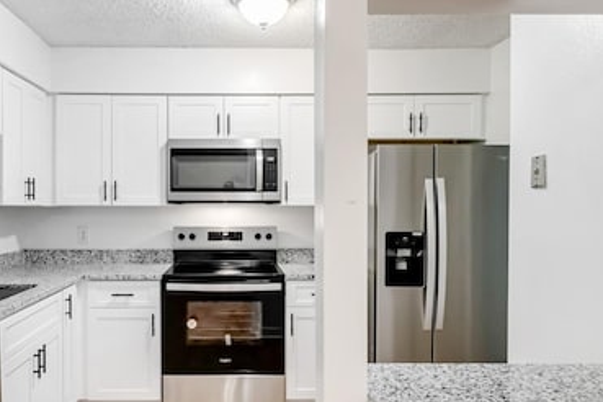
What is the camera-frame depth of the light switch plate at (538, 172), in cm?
169.9
